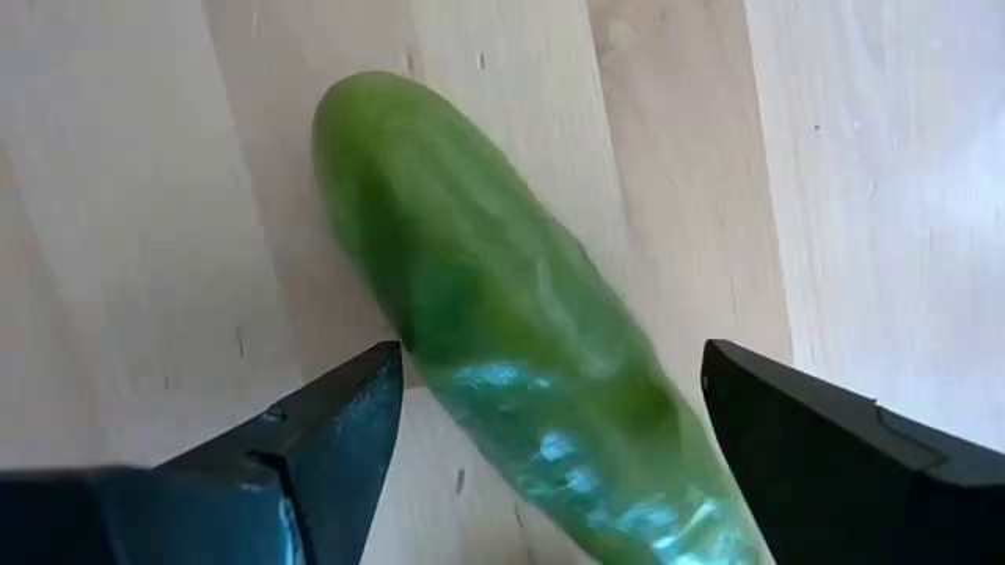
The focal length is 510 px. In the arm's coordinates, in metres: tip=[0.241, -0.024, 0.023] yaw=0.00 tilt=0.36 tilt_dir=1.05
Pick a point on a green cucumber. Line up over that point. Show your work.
Green cucumber: pixel (525, 339)
Spot straight below the gripper: (549, 368)
Gap right in the image ≈ -0.006 m
Gap up in the image ≈ 0.006 m
Image right, in the arm's axes = (cos(yaw), sin(yaw)) = (cos(0.00), sin(0.00)) = (1.000, 0.000)
Image up, in the arm's axes = (-sin(yaw), cos(yaw)) = (0.000, 1.000)
Move = gap right × image right + gap up × image up = -0.006 × (1.000, 0.000) + 0.006 × (0.000, 1.000) = (-0.006, 0.006) m
New position = tip + move = (0.241, -0.024) + (-0.006, 0.006) = (0.235, -0.018) m
Distance to move = √((-0.006)² + 0.006²) = 0.008 m
Lined up before the move (within 0.02 m)? 0.008 < 0.02, so yes
